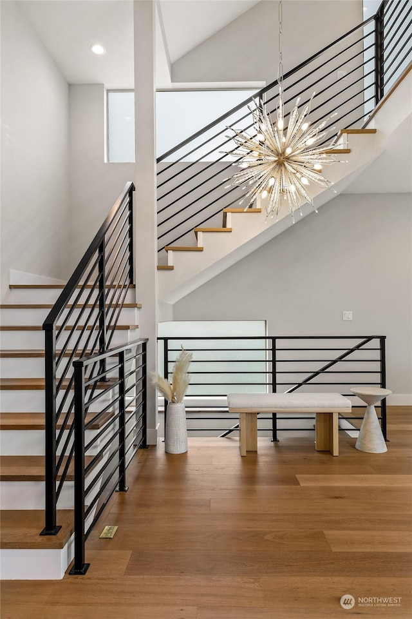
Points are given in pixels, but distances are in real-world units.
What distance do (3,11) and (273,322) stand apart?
12.9ft

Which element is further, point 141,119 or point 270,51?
point 270,51

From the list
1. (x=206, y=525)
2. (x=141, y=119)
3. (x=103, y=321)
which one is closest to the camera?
(x=206, y=525)

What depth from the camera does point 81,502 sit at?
166 centimetres

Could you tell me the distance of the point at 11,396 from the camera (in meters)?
2.36

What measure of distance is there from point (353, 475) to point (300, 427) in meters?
2.31

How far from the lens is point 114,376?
9.65ft

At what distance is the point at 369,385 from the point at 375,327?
0.71 meters

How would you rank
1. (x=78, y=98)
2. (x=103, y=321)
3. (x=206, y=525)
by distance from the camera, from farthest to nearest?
(x=78, y=98), (x=103, y=321), (x=206, y=525)

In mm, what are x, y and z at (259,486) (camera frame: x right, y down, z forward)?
(325, 1082, 2469)

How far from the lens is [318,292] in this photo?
494 centimetres

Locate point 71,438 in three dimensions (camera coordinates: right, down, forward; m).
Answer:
(-0.76, 0.73, 2.28)

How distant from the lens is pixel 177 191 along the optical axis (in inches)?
191

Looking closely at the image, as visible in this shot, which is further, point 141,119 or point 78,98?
point 78,98

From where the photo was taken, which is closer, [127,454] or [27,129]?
[127,454]

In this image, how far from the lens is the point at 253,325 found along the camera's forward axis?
16.5ft

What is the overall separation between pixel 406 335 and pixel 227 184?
284cm

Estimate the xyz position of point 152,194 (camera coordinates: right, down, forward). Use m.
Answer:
(-0.46, -0.98, 3.42)

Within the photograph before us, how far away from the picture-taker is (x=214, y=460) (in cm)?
292

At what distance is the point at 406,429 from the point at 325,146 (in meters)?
2.68

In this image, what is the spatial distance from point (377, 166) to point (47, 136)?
3338 mm

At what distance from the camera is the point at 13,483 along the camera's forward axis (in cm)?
188

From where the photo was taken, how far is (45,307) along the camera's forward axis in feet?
9.75
